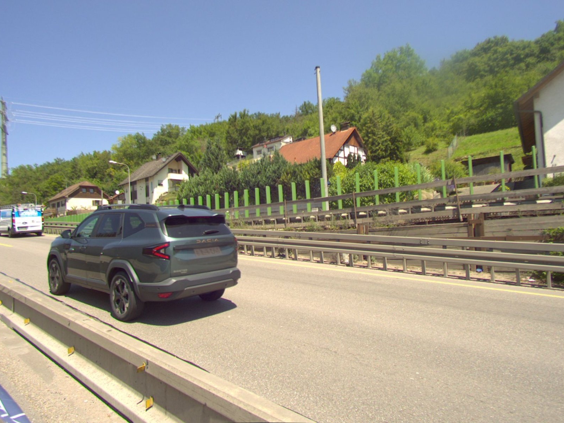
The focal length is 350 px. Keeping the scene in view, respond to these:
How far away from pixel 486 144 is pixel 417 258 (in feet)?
133

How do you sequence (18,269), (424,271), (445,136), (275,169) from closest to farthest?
(424,271)
(18,269)
(275,169)
(445,136)

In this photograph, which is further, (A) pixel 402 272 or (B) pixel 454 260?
(A) pixel 402 272

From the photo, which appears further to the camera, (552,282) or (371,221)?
(371,221)

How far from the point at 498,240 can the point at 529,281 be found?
1059 mm

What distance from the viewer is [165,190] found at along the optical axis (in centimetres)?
6473

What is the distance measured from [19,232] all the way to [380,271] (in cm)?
2241

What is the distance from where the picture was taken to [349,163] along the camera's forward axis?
34952mm

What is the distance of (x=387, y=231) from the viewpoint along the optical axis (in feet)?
34.0

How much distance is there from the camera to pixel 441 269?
949 cm

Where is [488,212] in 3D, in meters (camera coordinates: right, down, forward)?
(5.18, 0.01, 9.07)

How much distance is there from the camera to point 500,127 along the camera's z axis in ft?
156

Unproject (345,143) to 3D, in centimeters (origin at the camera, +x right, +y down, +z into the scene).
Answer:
(679, -708, 3799)

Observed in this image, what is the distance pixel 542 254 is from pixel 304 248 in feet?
22.5

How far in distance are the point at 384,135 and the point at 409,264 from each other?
78.5 ft

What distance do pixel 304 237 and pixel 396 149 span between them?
94.4 feet

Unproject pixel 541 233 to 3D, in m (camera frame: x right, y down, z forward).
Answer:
(5.85, 0.47, 8.16)

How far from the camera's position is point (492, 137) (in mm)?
44100

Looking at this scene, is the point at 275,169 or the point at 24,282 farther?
the point at 275,169

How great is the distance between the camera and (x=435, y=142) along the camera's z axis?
46560 millimetres

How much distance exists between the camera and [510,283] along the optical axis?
792cm

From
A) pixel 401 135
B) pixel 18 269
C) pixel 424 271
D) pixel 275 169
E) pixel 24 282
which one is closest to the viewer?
pixel 24 282

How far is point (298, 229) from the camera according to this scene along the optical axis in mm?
4361
